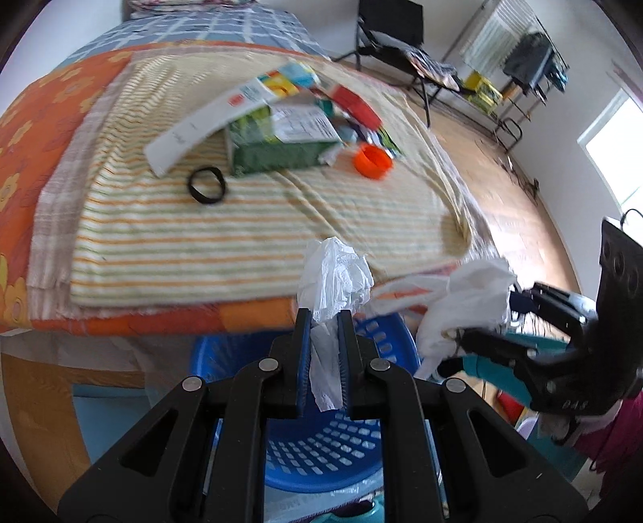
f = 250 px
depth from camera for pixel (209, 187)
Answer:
It's 8.0 inches away.
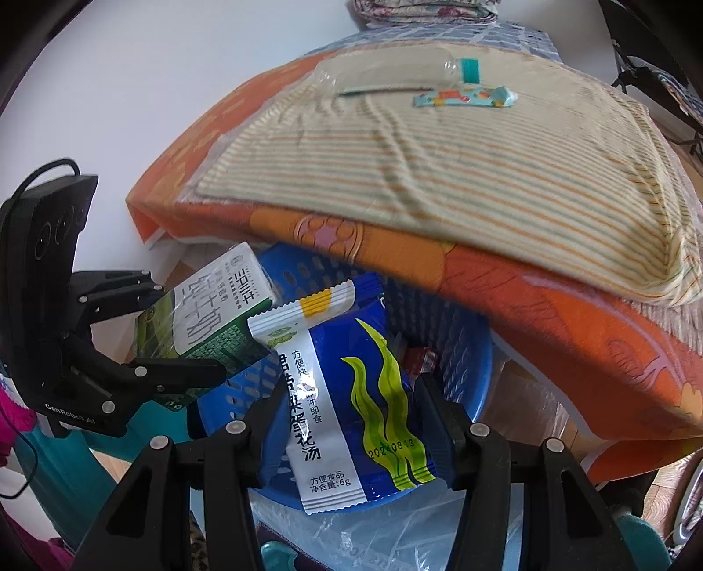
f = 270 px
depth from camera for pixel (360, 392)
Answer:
It's 4.1 inches away.
